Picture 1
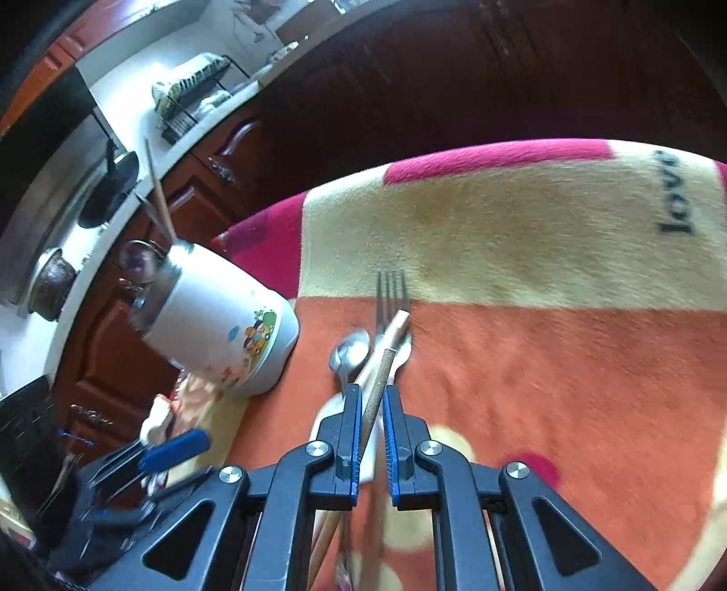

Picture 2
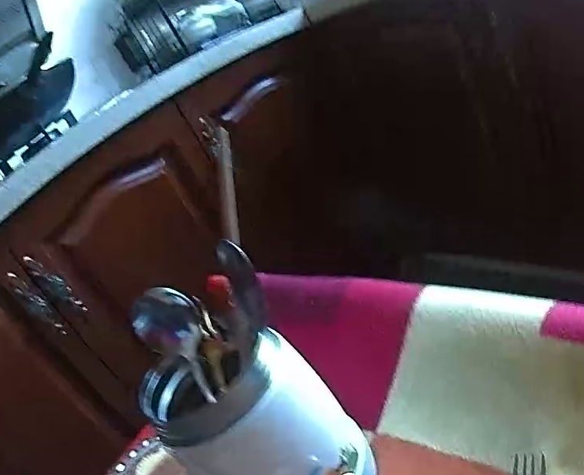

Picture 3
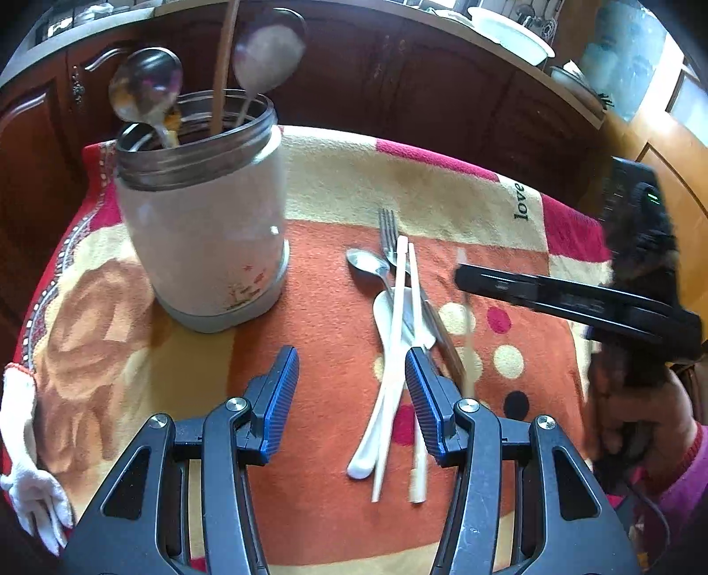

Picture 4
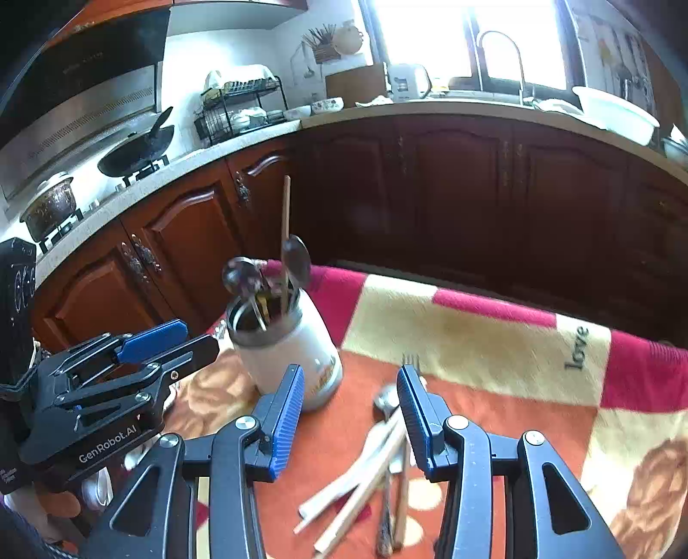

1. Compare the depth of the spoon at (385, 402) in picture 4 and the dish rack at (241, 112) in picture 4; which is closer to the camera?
The spoon
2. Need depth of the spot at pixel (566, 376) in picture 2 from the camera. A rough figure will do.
24 cm
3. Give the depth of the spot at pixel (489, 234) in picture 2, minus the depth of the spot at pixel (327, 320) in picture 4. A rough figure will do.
75 cm
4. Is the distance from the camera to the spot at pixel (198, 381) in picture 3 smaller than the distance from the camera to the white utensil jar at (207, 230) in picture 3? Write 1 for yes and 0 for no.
0
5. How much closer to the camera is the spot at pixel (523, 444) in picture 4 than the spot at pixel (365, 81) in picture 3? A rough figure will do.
62 cm
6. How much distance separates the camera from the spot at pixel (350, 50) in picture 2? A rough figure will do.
105 cm
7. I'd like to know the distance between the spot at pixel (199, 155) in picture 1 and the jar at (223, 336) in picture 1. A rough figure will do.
80 cm
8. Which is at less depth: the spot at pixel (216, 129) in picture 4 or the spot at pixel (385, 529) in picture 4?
The spot at pixel (385, 529) in picture 4
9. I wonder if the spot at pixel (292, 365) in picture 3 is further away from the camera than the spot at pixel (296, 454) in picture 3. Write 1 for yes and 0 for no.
0
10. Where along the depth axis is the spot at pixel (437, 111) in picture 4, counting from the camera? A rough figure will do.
63 cm
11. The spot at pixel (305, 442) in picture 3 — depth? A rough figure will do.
14 cm
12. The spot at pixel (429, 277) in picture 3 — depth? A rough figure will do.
24 cm
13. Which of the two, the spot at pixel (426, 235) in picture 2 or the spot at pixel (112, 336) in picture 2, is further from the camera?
The spot at pixel (426, 235) in picture 2
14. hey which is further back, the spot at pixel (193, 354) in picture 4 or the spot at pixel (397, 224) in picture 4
The spot at pixel (397, 224) in picture 4
